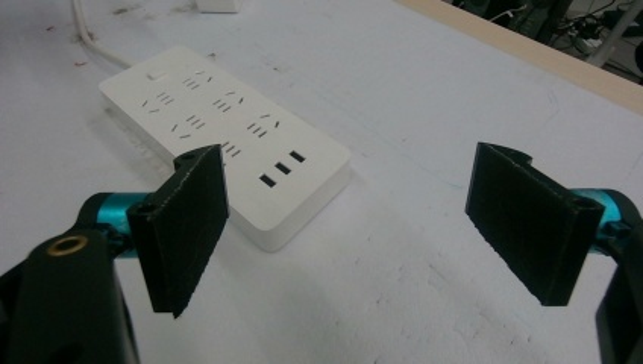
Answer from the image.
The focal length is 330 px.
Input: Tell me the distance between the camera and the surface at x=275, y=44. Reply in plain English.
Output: It's 0.368 m away.
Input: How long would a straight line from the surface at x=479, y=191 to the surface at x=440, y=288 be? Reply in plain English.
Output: I'd say 0.115 m.
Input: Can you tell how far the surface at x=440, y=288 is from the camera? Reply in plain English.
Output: Looks like 0.201 m.
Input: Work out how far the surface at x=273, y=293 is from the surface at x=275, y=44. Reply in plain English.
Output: Close to 0.279 m.
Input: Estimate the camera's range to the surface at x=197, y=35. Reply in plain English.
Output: I'd say 0.382 m.
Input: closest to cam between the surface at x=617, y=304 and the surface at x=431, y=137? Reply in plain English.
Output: Closer: the surface at x=617, y=304
